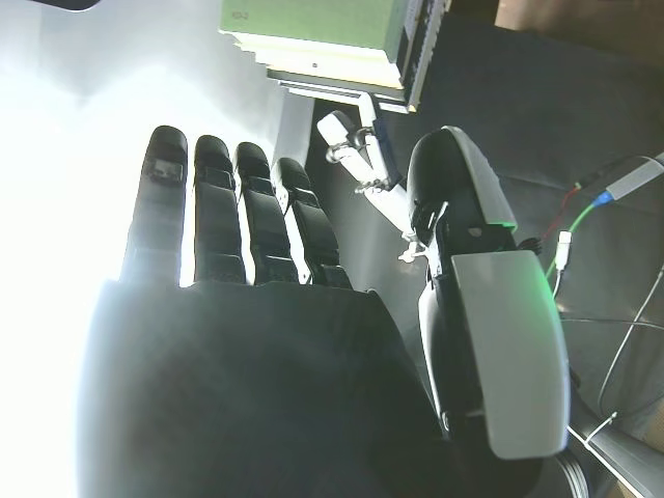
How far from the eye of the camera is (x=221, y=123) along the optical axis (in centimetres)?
54.6

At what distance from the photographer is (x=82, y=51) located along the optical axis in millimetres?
340

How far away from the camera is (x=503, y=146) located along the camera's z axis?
77.4 cm

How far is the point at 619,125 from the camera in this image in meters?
0.75

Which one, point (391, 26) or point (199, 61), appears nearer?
point (391, 26)

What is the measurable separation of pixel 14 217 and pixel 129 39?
0.23m

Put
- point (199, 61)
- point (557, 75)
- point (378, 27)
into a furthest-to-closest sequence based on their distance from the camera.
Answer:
point (557, 75), point (199, 61), point (378, 27)

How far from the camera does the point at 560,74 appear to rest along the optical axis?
0.75 m

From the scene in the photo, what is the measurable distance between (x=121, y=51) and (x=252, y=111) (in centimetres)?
24.5

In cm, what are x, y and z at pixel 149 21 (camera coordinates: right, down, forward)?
(-22.2, -29.1, 38.6)

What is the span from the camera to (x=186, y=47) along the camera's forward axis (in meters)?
0.44

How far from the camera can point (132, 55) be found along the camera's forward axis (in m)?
0.39

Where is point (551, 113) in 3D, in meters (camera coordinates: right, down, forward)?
(0.468, -0.359, 0.760)

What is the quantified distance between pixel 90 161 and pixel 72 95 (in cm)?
6.9

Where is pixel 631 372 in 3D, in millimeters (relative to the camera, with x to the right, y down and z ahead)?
(705, 243, 820)

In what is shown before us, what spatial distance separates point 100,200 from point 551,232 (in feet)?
2.83

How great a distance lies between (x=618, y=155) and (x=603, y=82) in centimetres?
16.6

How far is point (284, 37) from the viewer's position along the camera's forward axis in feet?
1.09

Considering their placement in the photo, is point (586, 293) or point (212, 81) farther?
point (586, 293)

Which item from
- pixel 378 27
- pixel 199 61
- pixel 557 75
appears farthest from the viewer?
pixel 557 75

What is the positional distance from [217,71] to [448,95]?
0.51 meters

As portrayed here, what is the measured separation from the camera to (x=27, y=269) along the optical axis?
0.36m

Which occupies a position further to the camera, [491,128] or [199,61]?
[491,128]
